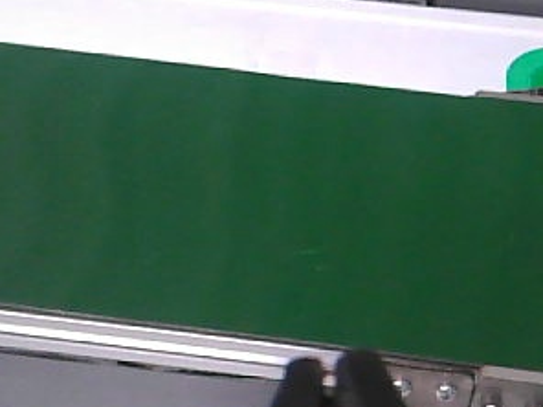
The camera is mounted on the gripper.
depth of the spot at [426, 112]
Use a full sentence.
The range from the camera to the spot at [426, 112] is 0.397 m.
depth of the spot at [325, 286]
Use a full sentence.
Along the camera's viewing axis, the spot at [325, 286] is 0.326 m out.
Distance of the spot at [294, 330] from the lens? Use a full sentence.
The spot at [294, 330] lies at roughly 0.311 m from the camera.
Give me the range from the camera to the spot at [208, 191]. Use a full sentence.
Measured from the camera, the spot at [208, 191] is 0.360 m away.
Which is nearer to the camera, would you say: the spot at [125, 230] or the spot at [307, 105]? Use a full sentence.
Comparing the spot at [125, 230] with the spot at [307, 105], the nearer to the camera is the spot at [125, 230].
